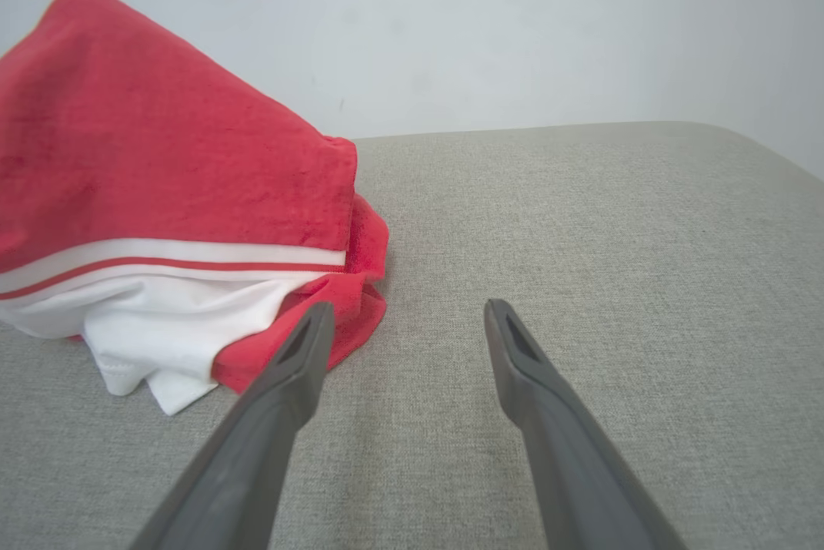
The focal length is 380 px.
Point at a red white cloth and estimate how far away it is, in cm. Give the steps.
Location: (153, 219)
Edges: (86, 341), (243, 82)
Span in pixels = sqrt((243 - 86)^2 + (341 - 82)^2) = 303 px
True span ≈ 13.3 cm
Distance = focal length * true span / span in pixels = 380 * 13.3 / 303 = 16.7 cm
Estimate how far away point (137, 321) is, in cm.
16.1
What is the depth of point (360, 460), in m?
0.147
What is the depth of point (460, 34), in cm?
49.2
